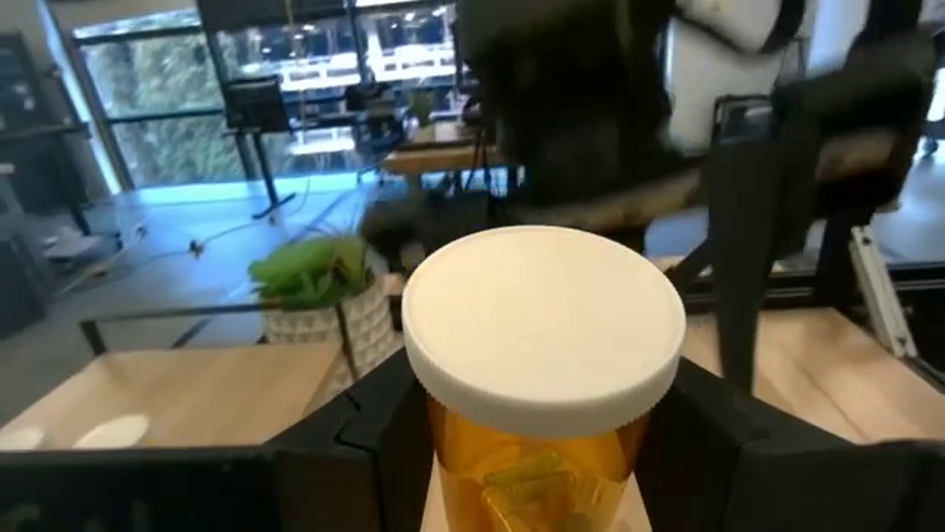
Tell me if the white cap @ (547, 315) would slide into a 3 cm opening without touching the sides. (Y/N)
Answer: N
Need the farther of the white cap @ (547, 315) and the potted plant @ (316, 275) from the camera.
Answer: The potted plant is the farther one.
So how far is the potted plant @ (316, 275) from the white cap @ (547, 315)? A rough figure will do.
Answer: Roughly 0.44 m in a straight line.
